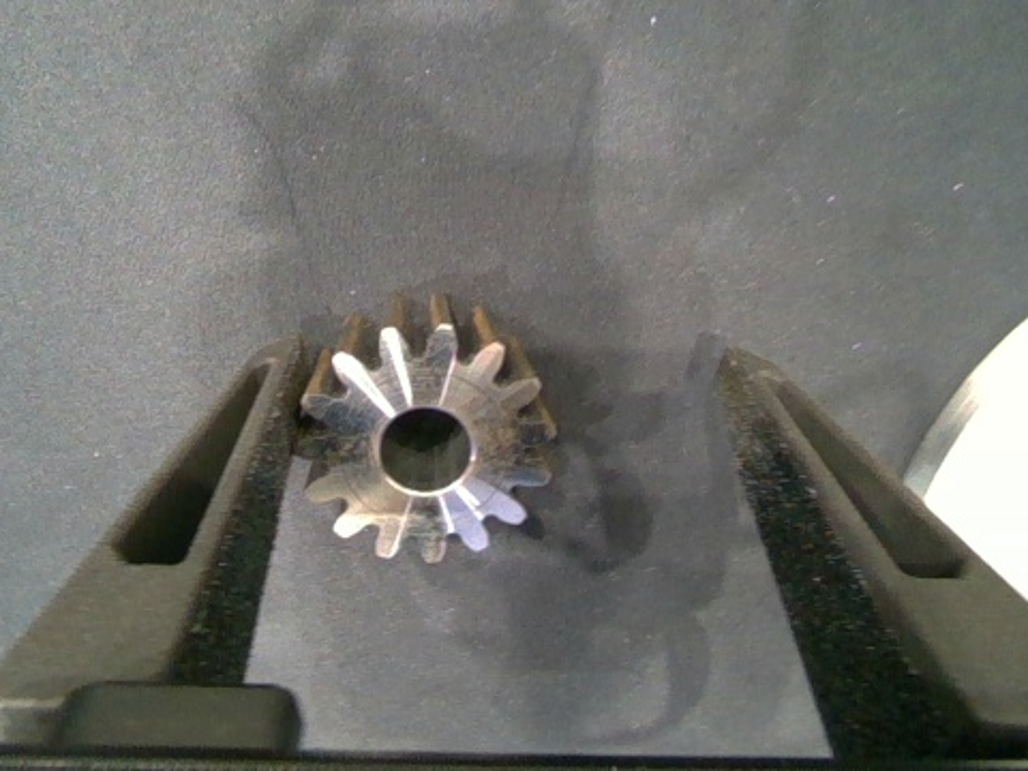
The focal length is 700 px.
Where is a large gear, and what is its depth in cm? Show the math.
Pixel: (403, 463)
Opposite edges: (319, 435), (550, 423)
Size in pixels = sqrt((550 - 319)^2 + (435 - 423)^2) = 231 px
True size ≈ 3.6 cm
Distance from the camera = focal length * true size / size in pixels = 700 * 3.6 / 231 = 10.9 cm
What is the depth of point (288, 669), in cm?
15.7
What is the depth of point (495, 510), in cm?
11.1
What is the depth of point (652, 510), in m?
0.149
